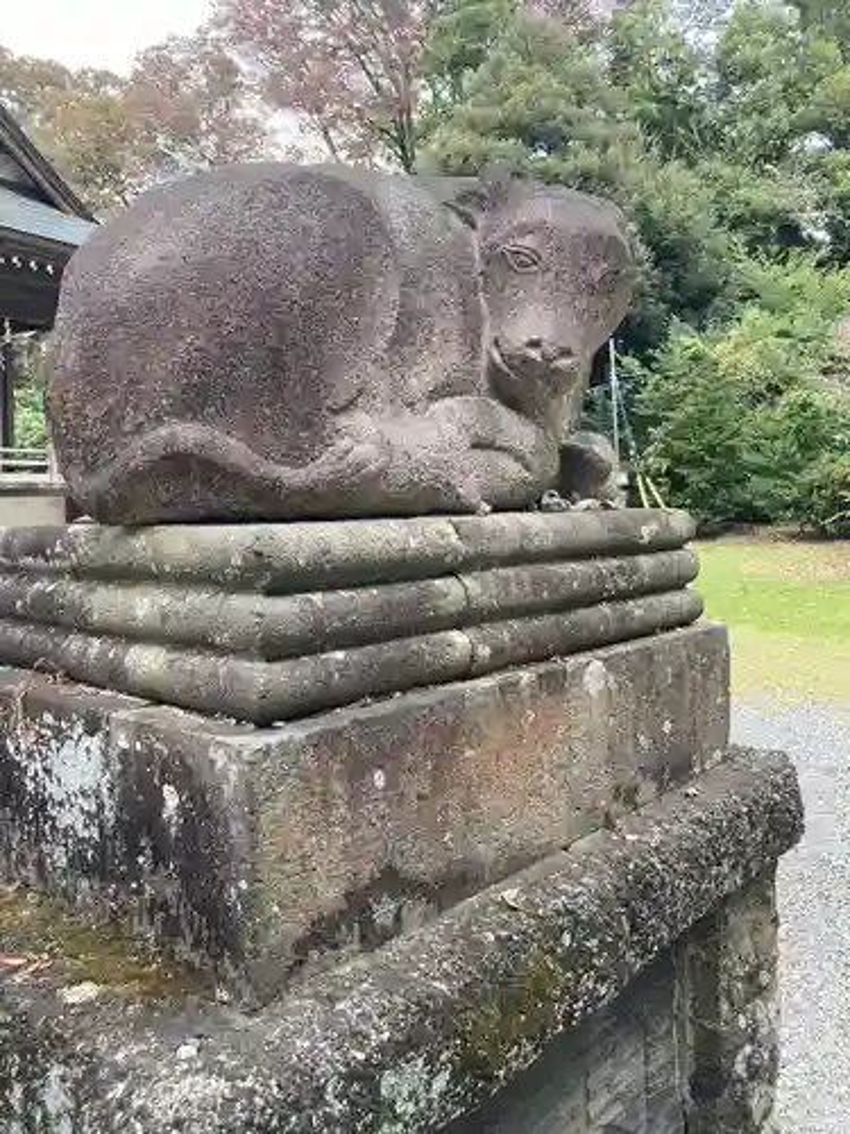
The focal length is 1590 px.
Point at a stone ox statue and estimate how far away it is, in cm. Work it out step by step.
Pixel: (329, 345)
Endpoints: (48, 386), (629, 300)
Size in pixels = sqrt((629 - 48)**2 + (386 - 300)**2) = 587 px
Physical size ~ 88.0 cm
Depth = focal length * physical size / size in pixels = 1590 * 88.0 / 587 = 238.4 cm
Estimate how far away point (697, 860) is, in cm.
258.4
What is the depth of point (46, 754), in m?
2.31
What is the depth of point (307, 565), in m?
2.15
